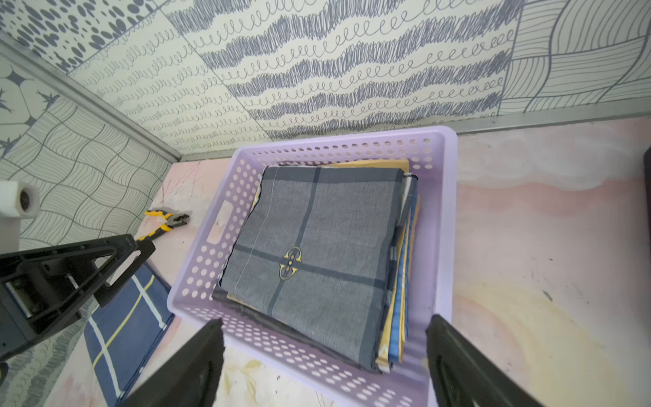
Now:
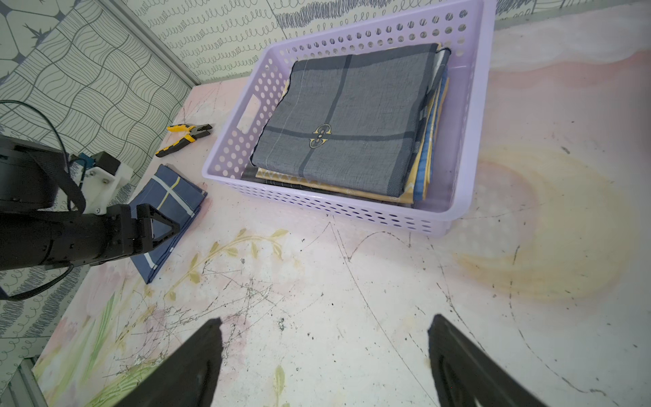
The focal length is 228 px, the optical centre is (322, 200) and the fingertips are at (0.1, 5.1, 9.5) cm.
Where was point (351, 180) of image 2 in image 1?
[321, 337]
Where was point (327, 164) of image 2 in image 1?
[296, 309]
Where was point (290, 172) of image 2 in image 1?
[259, 309]
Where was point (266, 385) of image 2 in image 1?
out of view
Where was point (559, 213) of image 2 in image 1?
[550, 382]
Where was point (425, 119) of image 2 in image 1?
[395, 260]
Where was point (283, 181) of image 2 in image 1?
[254, 316]
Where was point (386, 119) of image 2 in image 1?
[356, 254]
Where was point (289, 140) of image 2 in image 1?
[258, 264]
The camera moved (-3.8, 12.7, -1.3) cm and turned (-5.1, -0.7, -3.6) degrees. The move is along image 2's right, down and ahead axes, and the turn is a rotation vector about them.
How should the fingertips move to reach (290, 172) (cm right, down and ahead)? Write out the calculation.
In image 1: (259, 309)
Lens distortion: small, but non-square pixels can throw off triangulation
Depth by eye ≈ 30.0 cm
Right of the camera ≈ -4.2 cm
Down from the camera ≈ -3.3 cm
From the fingertips = (right, down, depth) − fingertips = (-4.2, -3.3, 30.0) − (0.1, 5.1, 9.5) = (-4.3, -8.4, 20.5) cm
Between the fingers? no
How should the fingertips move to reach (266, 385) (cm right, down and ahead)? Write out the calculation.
In image 1: out of view, so can't triangulate
Depth by eye ≈ 26.4 cm
Right of the camera ≈ -6.4 cm
Down from the camera ≈ 20.0 cm
From the fingertips = (right, down, depth) − fingertips = (-6.4, 20.0, 26.4) − (0.1, 5.1, 9.5) = (-6.5, 14.9, 16.9) cm
Between the fingers? no
